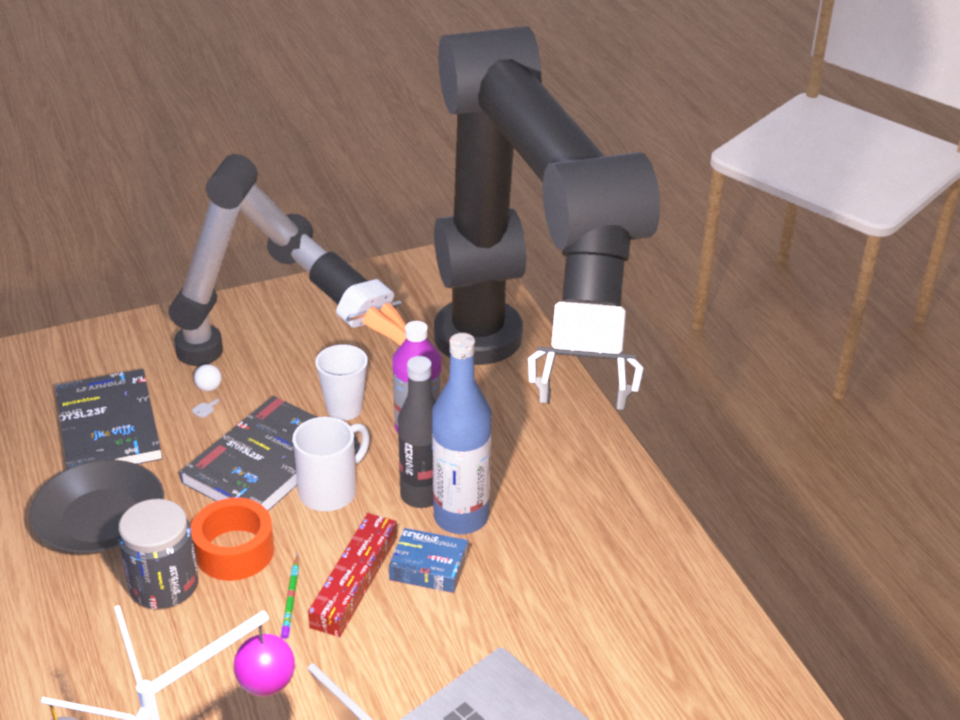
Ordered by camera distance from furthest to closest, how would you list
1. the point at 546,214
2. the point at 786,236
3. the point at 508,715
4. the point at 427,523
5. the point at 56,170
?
the point at 56,170
the point at 786,236
the point at 427,523
the point at 546,214
the point at 508,715

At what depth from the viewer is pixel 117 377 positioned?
2.12 metres

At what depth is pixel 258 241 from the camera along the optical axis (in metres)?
3.59

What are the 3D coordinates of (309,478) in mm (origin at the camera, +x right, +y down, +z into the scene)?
(-229, 159, 1893)

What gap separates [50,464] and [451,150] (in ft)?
7.10

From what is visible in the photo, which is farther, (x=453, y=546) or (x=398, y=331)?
(x=398, y=331)

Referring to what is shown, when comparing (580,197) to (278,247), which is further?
(278,247)

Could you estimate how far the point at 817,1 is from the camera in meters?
4.76

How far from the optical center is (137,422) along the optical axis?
2.04 m

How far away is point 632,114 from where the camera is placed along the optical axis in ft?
13.56

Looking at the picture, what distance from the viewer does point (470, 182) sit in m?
1.99

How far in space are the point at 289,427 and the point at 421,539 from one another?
0.30 metres

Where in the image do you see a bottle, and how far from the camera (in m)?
(461, 446), 1.795 m

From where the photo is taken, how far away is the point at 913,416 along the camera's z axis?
3087mm

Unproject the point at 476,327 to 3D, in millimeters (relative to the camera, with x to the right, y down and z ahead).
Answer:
(-5, -50, 2166)

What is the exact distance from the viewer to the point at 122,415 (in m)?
2.05

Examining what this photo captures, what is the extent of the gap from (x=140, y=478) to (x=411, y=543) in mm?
402

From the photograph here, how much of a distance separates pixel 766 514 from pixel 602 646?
117.8cm

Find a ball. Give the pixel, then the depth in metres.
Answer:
[264,665], 1.497 metres
